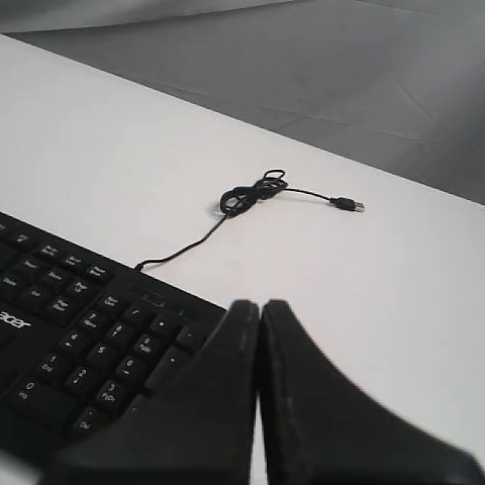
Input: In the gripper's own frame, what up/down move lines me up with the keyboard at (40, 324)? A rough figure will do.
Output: Shift 0.09 metres down.
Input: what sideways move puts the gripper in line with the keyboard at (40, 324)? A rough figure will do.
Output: From here, 0.13 metres to the left.
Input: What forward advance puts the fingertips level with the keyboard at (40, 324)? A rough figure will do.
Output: Still 0.16 metres.
